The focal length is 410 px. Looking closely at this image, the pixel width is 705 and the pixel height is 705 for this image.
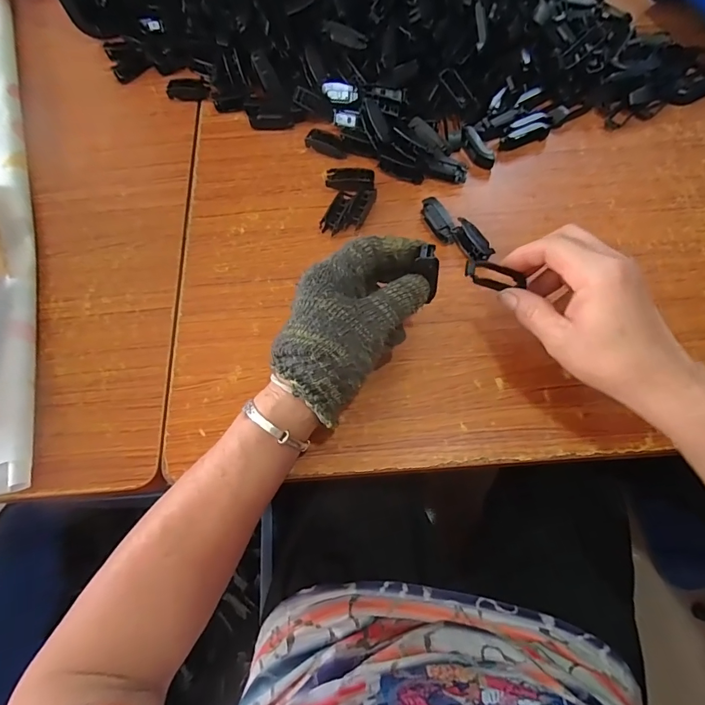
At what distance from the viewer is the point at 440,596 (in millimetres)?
420

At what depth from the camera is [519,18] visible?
0.44 meters

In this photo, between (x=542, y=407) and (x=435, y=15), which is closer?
(x=542, y=407)

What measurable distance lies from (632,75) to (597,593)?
0.57 m

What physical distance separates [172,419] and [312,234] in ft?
0.71

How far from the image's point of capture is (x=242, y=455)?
0.881ft

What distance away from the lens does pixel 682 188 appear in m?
0.41

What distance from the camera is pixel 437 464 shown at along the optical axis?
1.063 ft

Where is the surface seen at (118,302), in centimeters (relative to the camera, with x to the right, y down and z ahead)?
(-22.1, -4.7, 39.2)

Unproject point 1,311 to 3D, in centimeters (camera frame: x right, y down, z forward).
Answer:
(-32.2, -3.8, 38.0)

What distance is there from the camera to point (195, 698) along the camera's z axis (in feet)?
1.98

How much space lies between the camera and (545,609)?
517 millimetres

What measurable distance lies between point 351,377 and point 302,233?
20.1cm

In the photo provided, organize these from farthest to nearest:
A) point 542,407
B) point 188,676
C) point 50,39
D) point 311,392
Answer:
point 188,676 > point 50,39 > point 542,407 > point 311,392

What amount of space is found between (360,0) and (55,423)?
20.30 inches

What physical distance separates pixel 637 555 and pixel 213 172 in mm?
985

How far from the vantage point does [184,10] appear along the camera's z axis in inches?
19.09

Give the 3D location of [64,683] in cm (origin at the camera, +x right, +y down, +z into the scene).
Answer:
(-16.1, 18.5, 23.2)

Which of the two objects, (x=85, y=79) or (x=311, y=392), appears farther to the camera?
(x=85, y=79)

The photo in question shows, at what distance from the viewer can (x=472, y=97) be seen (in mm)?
443

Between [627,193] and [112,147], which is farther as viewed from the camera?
[112,147]

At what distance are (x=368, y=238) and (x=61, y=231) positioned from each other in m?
0.34

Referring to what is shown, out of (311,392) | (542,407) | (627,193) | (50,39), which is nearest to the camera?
(311,392)
